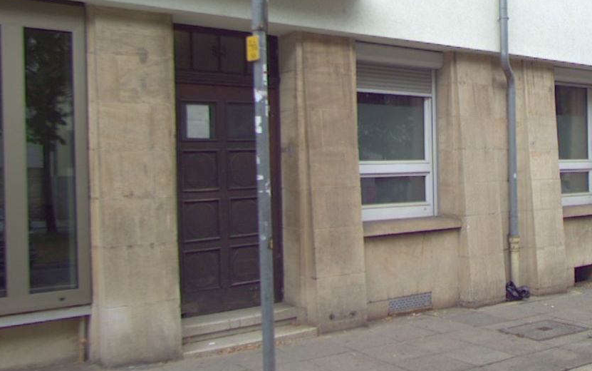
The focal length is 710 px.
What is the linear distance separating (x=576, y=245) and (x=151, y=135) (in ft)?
19.4

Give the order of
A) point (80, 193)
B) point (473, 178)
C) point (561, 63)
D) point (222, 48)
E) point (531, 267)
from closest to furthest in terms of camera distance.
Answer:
1. point (80, 193)
2. point (222, 48)
3. point (473, 178)
4. point (531, 267)
5. point (561, 63)

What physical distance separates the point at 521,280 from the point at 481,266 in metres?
0.80

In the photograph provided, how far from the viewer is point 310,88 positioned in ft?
22.7

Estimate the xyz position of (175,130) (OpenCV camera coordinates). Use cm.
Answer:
(-100, -45, 633)

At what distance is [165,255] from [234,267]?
1001 millimetres

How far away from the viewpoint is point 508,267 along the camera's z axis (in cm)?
843

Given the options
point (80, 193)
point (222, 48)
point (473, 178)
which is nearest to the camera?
point (80, 193)

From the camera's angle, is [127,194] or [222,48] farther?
[222,48]

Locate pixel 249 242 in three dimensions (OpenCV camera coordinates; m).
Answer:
(-0.43, 0.54, 7.07)

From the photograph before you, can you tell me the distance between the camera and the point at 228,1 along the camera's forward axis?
20.8ft

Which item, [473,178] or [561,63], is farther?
[561,63]

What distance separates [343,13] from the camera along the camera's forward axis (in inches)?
274

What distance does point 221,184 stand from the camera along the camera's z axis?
691 centimetres

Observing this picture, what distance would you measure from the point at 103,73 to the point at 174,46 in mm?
920

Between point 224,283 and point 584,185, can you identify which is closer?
point 224,283

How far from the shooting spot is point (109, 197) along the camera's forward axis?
5.90 meters

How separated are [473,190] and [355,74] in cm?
199

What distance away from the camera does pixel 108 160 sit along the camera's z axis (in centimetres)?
592

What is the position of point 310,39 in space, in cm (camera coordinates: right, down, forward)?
(15, -137, 694)

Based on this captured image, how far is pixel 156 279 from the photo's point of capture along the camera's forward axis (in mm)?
6053

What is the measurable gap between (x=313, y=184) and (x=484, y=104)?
257cm

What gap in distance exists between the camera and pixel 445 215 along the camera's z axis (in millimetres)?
7988
